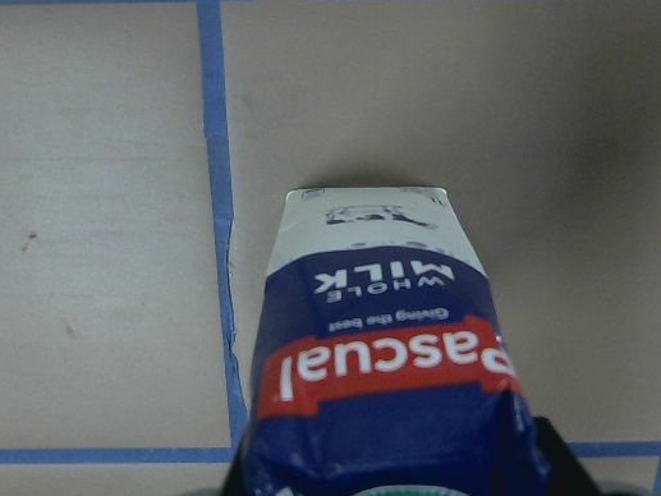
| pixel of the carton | (381,362) |
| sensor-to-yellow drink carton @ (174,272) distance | not in frame |
